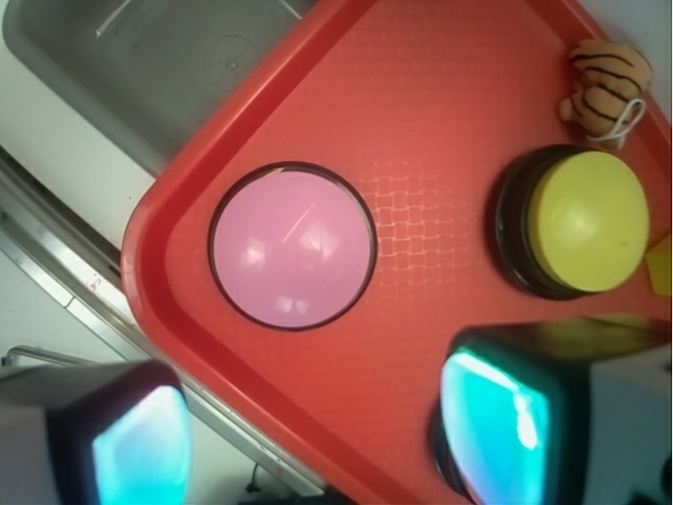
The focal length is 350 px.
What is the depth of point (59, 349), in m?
0.185
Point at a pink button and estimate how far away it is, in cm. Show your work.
Position in the image: (292, 246)
Edge pixels: (233, 187), (351, 305)
Apparent span = sqrt((351 - 233)**2 + (305 - 187)**2) = 167 px
True span ~ 7.5 cm
Distance from the camera = focal length * true span / apparent span = 350 * 7.5 / 167 = 15.7 cm
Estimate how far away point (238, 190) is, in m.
0.152
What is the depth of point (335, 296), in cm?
15.4
